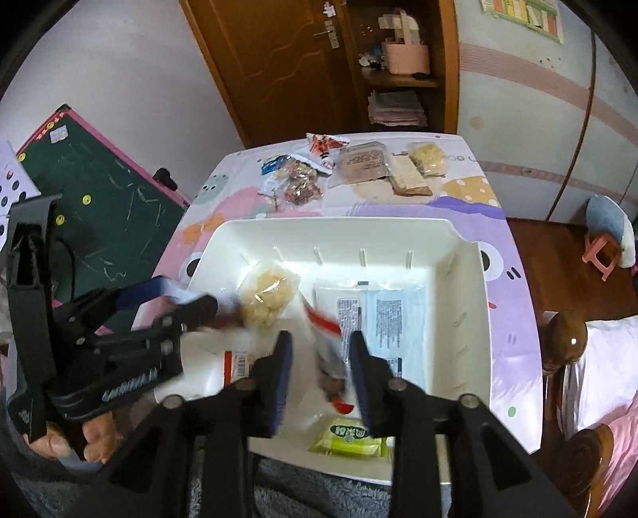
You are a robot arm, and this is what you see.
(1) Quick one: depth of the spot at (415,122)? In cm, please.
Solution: 94.5 centimeters
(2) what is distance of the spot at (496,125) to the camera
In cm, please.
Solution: 65.8 centimeters
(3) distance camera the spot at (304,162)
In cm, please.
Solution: 44.3 centimeters
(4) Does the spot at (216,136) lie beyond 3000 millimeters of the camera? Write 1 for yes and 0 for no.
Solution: 0
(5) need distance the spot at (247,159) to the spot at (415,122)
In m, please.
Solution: 0.863 meters
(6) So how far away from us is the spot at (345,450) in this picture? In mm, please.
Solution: 185 millimeters
